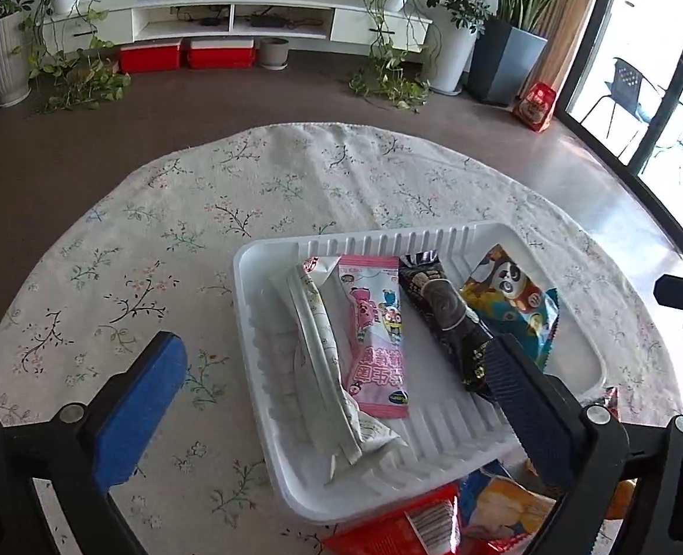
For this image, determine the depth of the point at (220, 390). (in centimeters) It's roughly 22.6 cm from the lens.
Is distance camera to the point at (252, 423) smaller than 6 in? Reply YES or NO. NO
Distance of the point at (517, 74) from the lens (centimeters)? Roughly 176.4 cm.
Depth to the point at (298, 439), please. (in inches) I'd say 7.7 in.
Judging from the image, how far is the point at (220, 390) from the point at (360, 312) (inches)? Looks like 4.3 in.
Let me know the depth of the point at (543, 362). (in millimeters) Maybe 265 mm.
